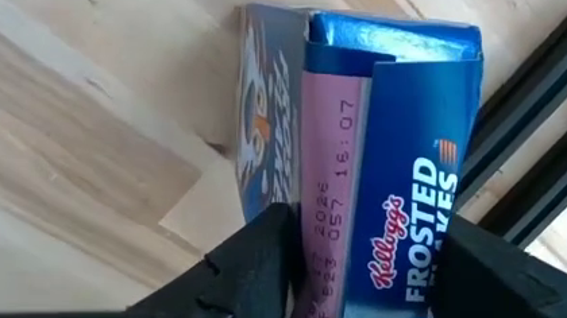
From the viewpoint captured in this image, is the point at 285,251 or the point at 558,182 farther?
the point at 558,182

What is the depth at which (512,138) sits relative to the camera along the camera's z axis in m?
0.212

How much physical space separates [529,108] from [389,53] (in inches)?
6.62

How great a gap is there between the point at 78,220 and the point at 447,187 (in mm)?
177

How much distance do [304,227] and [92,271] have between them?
167mm

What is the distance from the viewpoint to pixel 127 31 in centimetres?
18.0

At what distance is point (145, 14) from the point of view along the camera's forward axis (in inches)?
7.03

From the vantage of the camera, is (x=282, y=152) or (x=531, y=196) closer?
(x=282, y=152)

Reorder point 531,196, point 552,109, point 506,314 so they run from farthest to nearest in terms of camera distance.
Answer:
point 531,196, point 552,109, point 506,314

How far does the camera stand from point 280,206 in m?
0.104

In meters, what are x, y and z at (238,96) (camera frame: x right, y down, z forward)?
(-0.018, -0.026, 0.183)

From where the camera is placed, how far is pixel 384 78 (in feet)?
0.243

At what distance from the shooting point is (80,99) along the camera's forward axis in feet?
0.613

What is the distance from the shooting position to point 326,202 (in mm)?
81

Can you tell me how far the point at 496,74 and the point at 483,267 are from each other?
6.99 inches

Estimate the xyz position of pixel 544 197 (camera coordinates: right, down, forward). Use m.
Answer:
(0.142, 0.021, 0.226)

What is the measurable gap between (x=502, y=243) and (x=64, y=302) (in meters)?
0.211

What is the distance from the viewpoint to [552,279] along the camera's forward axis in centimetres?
6.3

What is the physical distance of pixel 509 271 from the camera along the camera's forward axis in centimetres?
6.6

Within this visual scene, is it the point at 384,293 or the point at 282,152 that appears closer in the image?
the point at 384,293

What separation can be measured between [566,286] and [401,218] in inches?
1.13

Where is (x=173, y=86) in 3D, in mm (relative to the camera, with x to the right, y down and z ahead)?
(-47, -31, 192)

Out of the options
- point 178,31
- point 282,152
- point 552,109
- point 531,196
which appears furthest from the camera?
point 531,196
